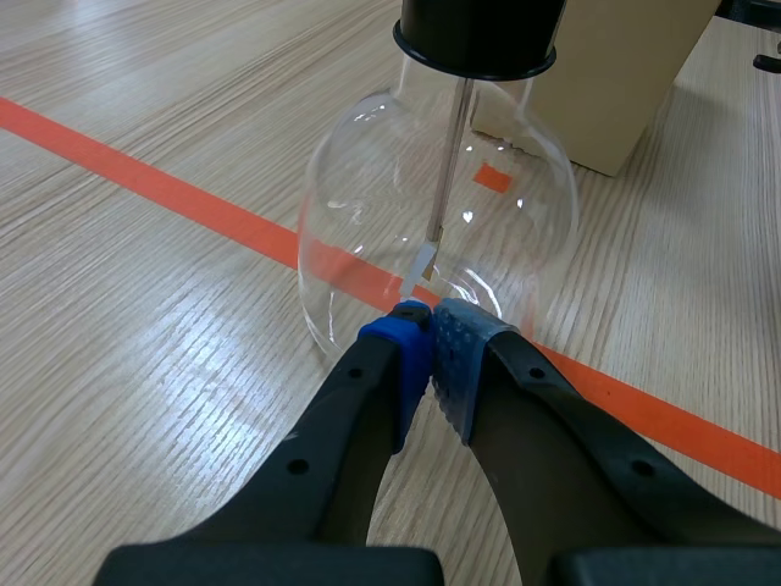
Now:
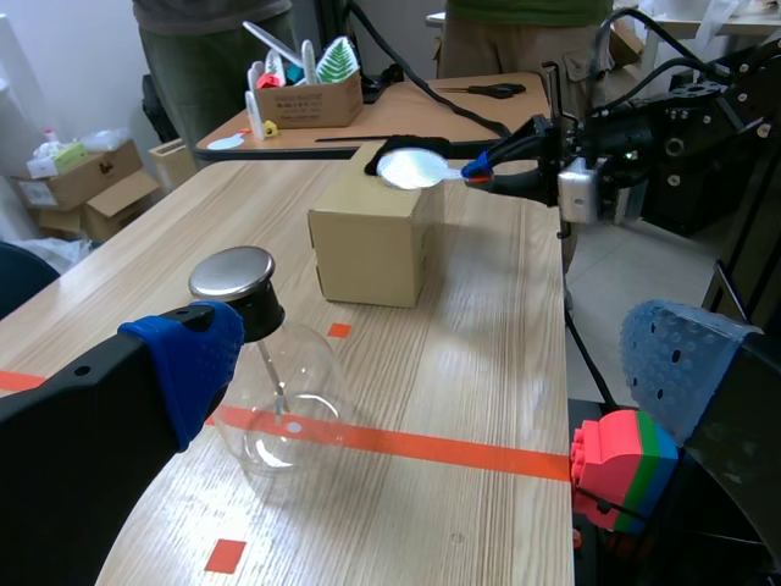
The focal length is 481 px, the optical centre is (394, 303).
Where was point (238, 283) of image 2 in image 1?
out of view
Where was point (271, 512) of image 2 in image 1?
hidden
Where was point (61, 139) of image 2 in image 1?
out of view
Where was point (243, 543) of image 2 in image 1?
hidden
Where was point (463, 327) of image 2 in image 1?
[696, 231]
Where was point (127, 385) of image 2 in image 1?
on the gripper
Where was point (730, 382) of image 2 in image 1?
on the gripper
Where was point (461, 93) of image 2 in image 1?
out of view
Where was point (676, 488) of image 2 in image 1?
out of view
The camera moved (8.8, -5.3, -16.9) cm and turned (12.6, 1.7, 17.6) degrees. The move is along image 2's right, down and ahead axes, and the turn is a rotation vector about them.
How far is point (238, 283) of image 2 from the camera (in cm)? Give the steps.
In image 1: out of view, so can't triangulate
Depth: about 26.4 cm
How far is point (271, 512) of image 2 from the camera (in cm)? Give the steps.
In image 1: hidden, so can't triangulate
Depth: about 32.0 cm
